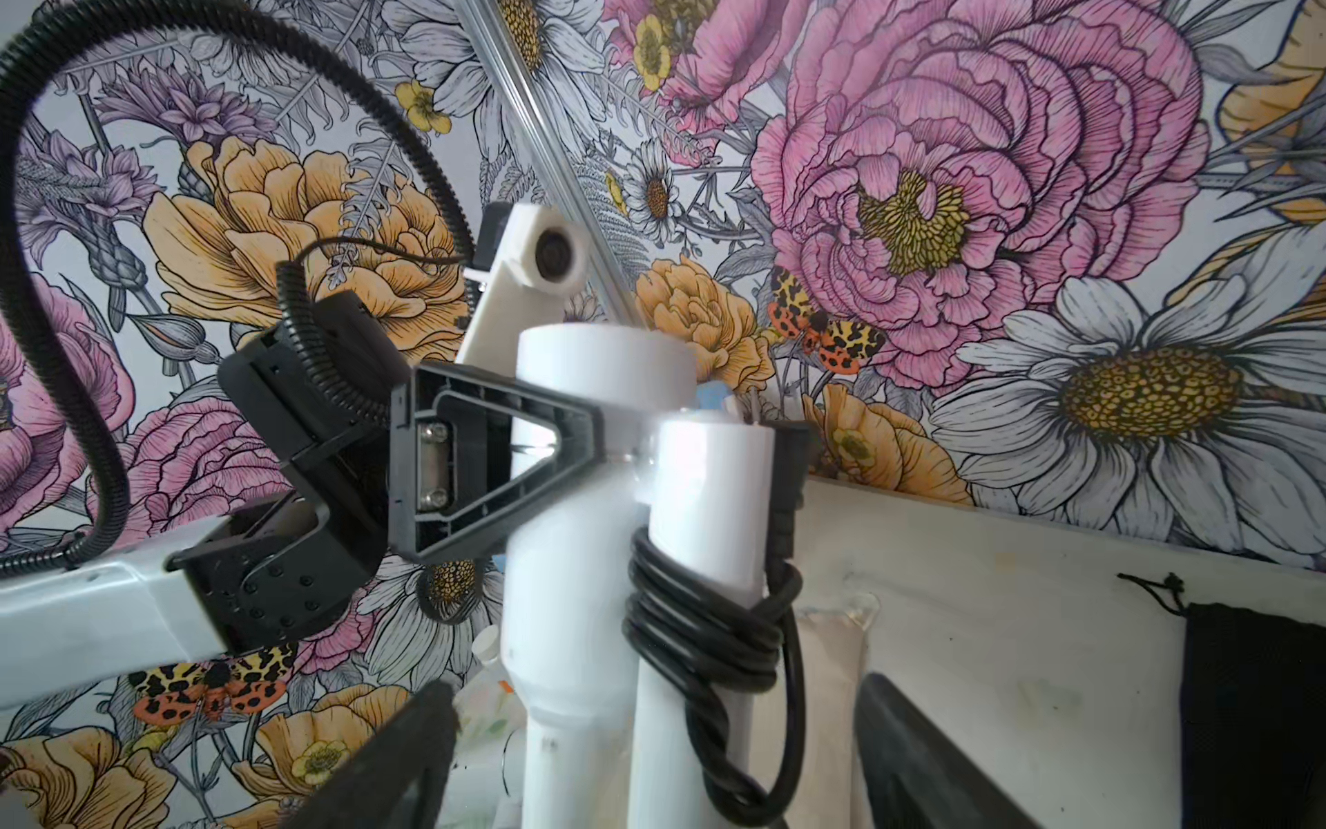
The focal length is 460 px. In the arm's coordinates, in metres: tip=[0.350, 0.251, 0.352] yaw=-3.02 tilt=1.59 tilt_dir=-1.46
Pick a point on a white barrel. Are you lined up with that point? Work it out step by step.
White barrel: at (715, 453)
Spot straight below the gripper: below the picture
Gap right in the picture ≈ 0.027 m
Gap up in the picture ≈ 0.043 m
Picture right, in the arm's axes = (cos(yaw), sin(yaw)) = (cos(-3.02), sin(-3.02)) = (-0.993, -0.121)
Picture up, in the arm's axes = (-sin(yaw), cos(yaw)) = (0.121, -0.993)
Move = gap right × picture right + gap up × picture up = 0.027 × (-0.993, -0.121) + 0.043 × (0.121, -0.993) = (-0.022, -0.046) m
Target = tip + move = (0.350, 0.251) + (-0.022, -0.046) = (0.328, 0.205) m
Distance to move = √((-0.022)² + (-0.046)²) = 0.051 m
Lined up (within 0.02 m)? 0.051 ≥ 0.02, so no
